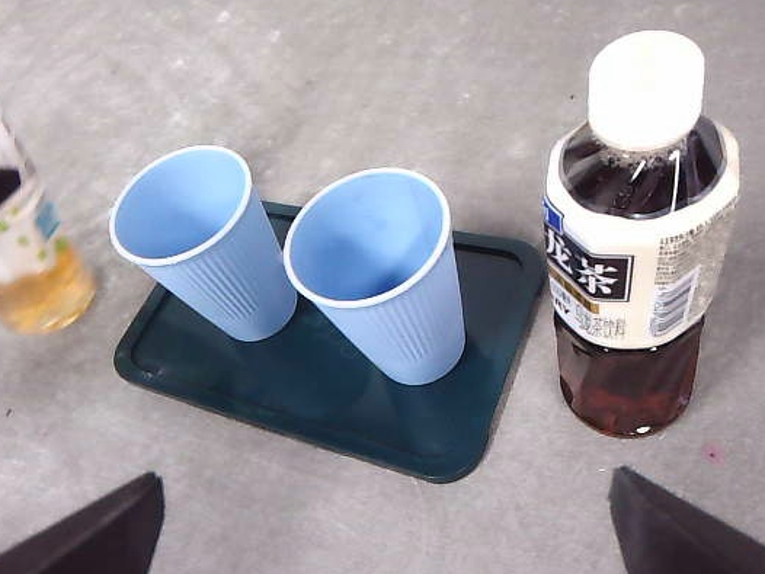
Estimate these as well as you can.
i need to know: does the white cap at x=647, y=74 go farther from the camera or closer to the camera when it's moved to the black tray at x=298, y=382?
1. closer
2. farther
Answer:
2. farther
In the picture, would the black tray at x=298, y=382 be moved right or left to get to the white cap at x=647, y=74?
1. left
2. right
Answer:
2. right
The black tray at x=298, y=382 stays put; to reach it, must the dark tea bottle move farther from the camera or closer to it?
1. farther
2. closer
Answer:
1. farther
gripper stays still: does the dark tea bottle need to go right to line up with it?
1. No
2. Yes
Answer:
1. No
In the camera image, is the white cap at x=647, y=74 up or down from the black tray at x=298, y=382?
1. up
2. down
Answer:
1. up
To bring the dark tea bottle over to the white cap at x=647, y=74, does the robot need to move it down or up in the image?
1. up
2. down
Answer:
1. up
